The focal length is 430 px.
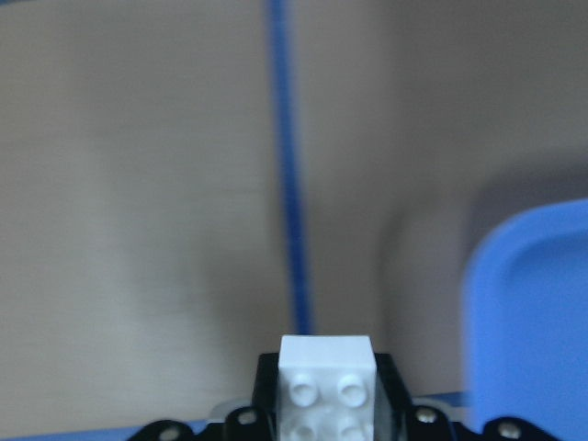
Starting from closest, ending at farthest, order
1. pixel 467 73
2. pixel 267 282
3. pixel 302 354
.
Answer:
pixel 302 354, pixel 467 73, pixel 267 282

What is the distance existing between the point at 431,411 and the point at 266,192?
13.8 cm

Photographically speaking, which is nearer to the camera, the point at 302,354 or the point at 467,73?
the point at 302,354

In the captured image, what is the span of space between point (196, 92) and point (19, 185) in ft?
0.351

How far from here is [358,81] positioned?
21.0 cm

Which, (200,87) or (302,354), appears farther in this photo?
(200,87)

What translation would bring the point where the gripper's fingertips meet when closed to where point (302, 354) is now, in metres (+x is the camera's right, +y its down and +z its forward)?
(-0.010, -0.015, -0.023)

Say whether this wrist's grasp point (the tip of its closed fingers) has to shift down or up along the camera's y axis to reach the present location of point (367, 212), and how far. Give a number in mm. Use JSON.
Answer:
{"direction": "up", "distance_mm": 63}

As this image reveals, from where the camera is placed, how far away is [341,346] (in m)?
0.142

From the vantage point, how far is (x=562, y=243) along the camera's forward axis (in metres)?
0.223

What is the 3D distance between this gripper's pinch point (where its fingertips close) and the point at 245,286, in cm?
8.7

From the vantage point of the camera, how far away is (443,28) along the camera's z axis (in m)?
0.204

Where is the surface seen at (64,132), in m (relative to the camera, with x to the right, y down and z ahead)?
(-0.119, -0.046, 0.218)

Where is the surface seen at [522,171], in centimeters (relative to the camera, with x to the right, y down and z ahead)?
(11.5, -2.6, 21.7)

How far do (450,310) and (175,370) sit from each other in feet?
0.521

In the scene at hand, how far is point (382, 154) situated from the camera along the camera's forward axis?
0.714 ft

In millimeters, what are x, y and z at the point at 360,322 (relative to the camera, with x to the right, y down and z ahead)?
(36, 56, 237)

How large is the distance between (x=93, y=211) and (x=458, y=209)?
0.633 feet

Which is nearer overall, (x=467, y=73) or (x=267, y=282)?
(x=467, y=73)

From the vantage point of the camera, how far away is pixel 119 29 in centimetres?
20.7

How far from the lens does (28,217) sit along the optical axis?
228 mm

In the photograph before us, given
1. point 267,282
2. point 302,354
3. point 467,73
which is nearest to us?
point 302,354

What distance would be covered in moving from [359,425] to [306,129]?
14.6 cm

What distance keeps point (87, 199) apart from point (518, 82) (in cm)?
22.7

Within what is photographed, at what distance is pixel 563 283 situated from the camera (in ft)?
0.748

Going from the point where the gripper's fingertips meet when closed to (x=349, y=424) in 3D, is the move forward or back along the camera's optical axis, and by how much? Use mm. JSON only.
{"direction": "back", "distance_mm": 46}

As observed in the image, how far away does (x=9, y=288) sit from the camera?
0.237 m
